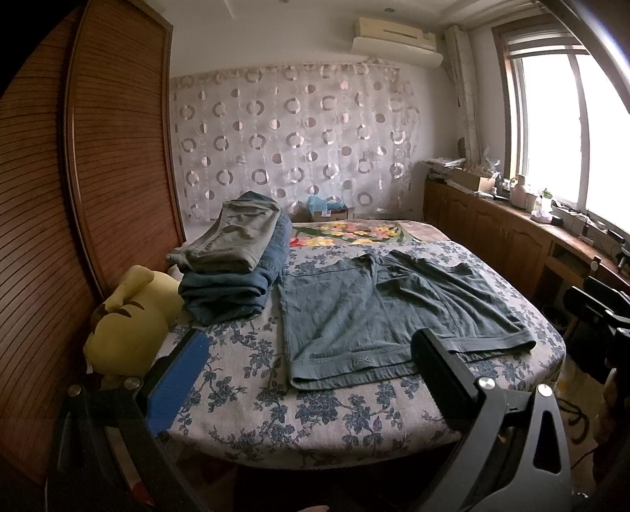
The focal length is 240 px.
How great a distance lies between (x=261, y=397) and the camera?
24.0cm

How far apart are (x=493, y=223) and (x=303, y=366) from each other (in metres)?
1.657

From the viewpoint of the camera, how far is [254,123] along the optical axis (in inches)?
69.91

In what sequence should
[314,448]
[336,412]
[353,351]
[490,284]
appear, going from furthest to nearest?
[490,284]
[353,351]
[336,412]
[314,448]

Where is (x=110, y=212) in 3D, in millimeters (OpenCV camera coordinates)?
(-721, -195, 649)

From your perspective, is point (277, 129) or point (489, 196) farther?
point (277, 129)

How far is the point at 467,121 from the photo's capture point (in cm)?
153.8

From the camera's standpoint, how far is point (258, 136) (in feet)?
6.020

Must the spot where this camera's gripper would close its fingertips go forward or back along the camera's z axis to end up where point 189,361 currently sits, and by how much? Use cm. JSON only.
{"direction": "back", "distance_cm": 4.1}

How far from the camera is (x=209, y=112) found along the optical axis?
1.683m

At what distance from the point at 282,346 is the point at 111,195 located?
33.57 inches

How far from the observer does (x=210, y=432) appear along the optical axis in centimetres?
19.4

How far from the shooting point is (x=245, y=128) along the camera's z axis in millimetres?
1792

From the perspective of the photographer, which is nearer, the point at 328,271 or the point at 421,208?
the point at 328,271

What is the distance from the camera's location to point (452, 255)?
21.57 inches

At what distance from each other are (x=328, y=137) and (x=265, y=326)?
1949 mm

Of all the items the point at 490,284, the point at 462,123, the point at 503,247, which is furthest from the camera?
the point at 462,123

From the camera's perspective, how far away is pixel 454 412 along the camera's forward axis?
0.064 meters

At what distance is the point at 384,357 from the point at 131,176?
1.079m

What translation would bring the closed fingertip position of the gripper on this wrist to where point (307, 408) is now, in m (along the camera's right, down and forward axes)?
(-0.002, 0.118, 0.099)

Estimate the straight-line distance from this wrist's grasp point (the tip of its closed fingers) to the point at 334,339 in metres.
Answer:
0.200

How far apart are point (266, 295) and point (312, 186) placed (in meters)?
1.843

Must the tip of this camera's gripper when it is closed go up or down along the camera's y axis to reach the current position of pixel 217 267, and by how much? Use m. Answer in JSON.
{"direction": "up", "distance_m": 0.032}

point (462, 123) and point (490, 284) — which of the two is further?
point (462, 123)

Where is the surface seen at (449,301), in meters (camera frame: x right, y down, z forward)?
(0.244, 0.063, 0.370)

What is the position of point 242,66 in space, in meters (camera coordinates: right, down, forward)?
(-0.569, -1.710, 1.510)

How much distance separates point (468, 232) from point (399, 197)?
0.771 metres
